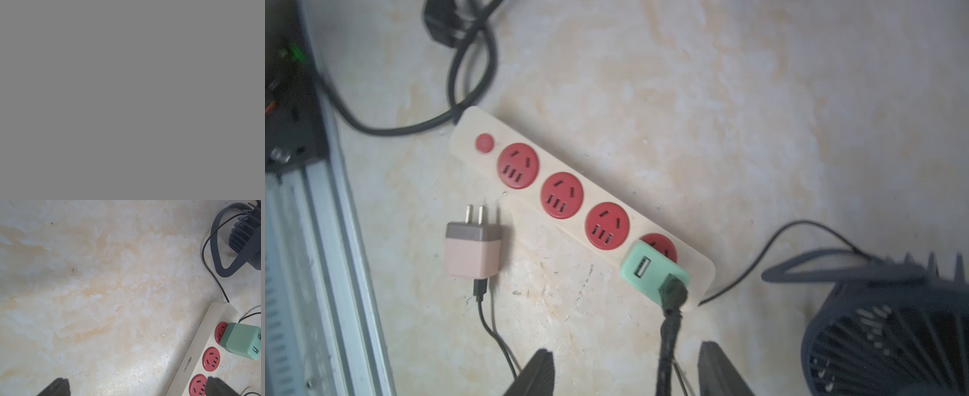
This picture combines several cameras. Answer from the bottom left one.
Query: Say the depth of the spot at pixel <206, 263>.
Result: About 10.2 inches
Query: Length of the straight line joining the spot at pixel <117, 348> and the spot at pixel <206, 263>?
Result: About 8.0 inches
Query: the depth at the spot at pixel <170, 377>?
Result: About 9.4 inches
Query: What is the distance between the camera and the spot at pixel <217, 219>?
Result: About 10.2 inches
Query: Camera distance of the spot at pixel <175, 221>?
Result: About 9.2 inches
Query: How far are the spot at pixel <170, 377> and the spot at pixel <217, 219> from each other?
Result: About 10.5 inches
